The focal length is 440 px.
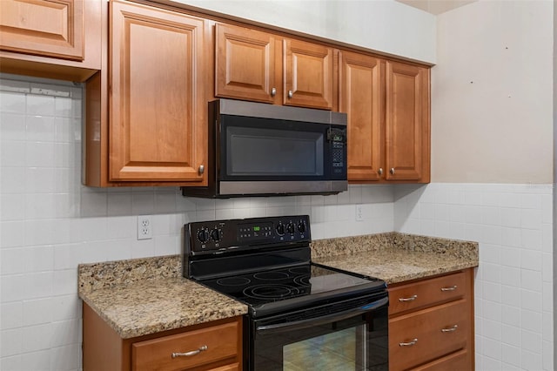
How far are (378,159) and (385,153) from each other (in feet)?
0.23

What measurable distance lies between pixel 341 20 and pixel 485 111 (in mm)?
982

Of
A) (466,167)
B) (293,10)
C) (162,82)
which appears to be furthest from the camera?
(466,167)

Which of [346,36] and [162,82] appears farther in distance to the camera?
[346,36]

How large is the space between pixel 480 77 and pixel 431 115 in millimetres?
379

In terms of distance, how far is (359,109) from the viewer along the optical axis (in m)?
2.46

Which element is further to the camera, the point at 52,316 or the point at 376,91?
the point at 376,91

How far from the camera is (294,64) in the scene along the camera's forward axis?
2191 millimetres

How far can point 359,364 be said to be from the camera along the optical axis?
203cm

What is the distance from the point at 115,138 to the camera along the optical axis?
1.72 meters

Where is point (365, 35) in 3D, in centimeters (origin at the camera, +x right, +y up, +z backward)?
(48, 83, -243)

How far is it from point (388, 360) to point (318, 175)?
3.16ft

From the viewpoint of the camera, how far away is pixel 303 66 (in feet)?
7.29

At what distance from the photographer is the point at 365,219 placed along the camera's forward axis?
2.91m

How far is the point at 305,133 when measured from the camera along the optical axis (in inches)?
84.6

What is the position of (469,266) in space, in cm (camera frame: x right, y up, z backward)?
(109, -46, -251)

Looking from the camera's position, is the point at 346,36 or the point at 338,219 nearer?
the point at 346,36

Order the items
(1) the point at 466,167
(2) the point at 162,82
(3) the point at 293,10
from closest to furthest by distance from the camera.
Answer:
(2) the point at 162,82 < (3) the point at 293,10 < (1) the point at 466,167

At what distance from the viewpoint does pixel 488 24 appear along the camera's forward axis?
2494mm

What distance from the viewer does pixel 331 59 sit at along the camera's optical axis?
2.33 meters

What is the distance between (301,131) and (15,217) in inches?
50.7

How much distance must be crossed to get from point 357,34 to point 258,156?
94 centimetres

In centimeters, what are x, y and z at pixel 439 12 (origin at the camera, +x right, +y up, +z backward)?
(100, 107, -274)
